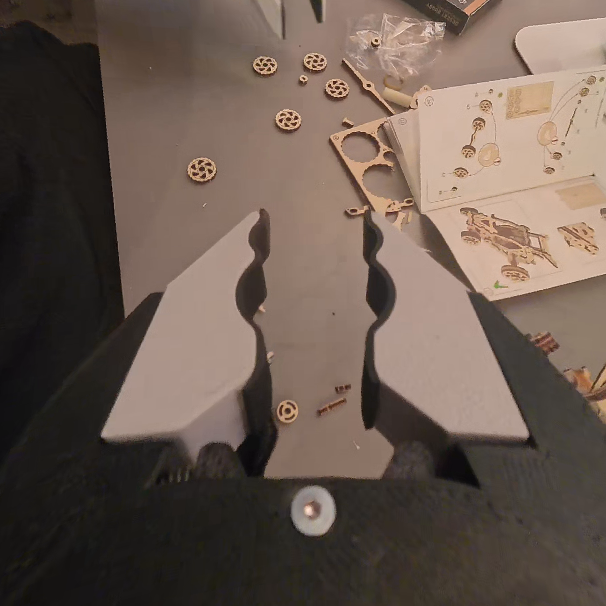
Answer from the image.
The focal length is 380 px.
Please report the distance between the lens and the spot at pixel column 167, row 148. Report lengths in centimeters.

Approx. 28.8 centimeters

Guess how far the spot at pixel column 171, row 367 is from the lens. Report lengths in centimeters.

Approx. 7.7 centimeters

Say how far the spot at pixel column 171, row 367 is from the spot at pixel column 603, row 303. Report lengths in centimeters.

Approx. 32.0 centimeters

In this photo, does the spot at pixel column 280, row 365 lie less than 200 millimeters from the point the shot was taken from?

No

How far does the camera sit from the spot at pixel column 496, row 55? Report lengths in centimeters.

Approx. 33.5 centimeters

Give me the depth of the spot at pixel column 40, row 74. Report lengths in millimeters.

Approx. 297 millimeters

